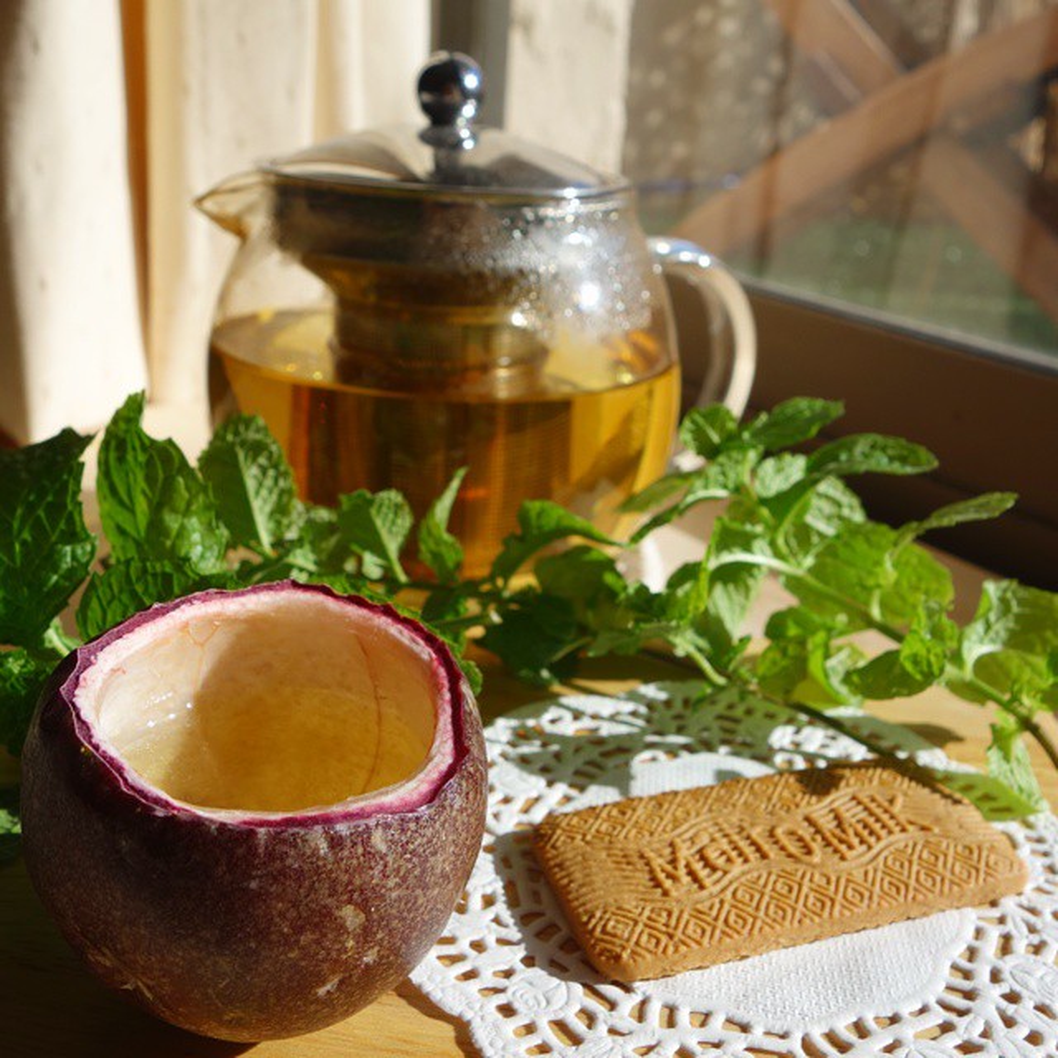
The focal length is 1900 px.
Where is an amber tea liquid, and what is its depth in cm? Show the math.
Position in the image: (455, 427)
Edges: (210, 394), (667, 450)
Apparent size = sqrt((667 - 210)^2 + (450 - 394)^2) = 460 px
Actual size ≈ 12.8 cm
Depth = focal length * actual size / apparent size = 1900 * 12.8 / 460 = 52.9 cm
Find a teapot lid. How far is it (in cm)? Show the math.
Position in the image: (447, 151)
Edges: (265, 164), (625, 181)
Apparent size = sqrt((625 - 265)^2 + (181 - 164)^2) = 360 px
Actual size ≈ 10.2 cm
Depth = focal length * actual size / apparent size = 1900 * 10.2 / 360 = 53.8 cm
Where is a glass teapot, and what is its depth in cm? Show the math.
Position in the image: (460, 321)
Edges: (197, 202), (743, 405)
Apparent size = sqrt((743 - 197)^2 + (405 - 202)^2) = 583 px
Actual size ≈ 16.2 cm
Depth = focal length * actual size / apparent size = 1900 * 16.2 / 583 = 52.8 cm
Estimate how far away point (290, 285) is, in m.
0.56
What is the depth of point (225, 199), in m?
0.56
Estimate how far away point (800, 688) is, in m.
0.49
